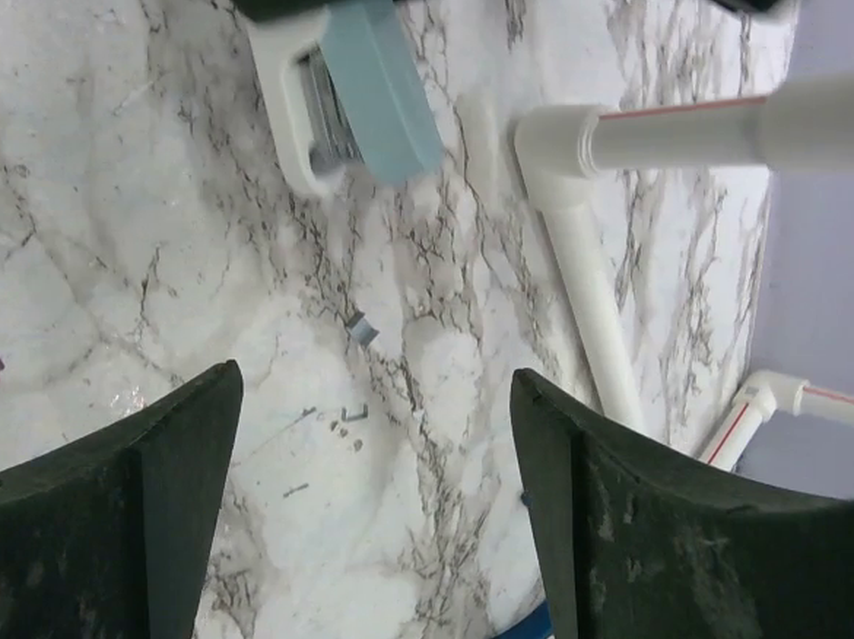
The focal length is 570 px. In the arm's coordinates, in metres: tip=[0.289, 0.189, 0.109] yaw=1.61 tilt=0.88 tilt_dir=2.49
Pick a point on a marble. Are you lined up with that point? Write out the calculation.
Marble: pixel (121, 241)
Spot straight below the gripper: (233, 313)
Gap right in the picture ≈ -0.037 m
Gap up in the picture ≈ 0.031 m
Picture right, in the arm's axes = (cos(yaw), sin(yaw)) = (cos(1.61), sin(1.61)) = (-0.039, 0.999)
Picture up, in the arm's axes = (-sin(yaw), cos(yaw)) = (-0.999, -0.039)
Move = gap right * picture right + gap up * picture up = -0.037 * (-0.039, 0.999) + 0.031 * (-0.999, -0.039) = (-0.030, -0.038) m
Target = tip + move = (0.289, 0.189) + (-0.030, -0.038) = (0.259, 0.151) m
Distance to move = sqrt((-0.030)^2 + (-0.038)^2) = 0.048 m
Lined up (within 0.02 m)? 0.048 >= 0.02, so no
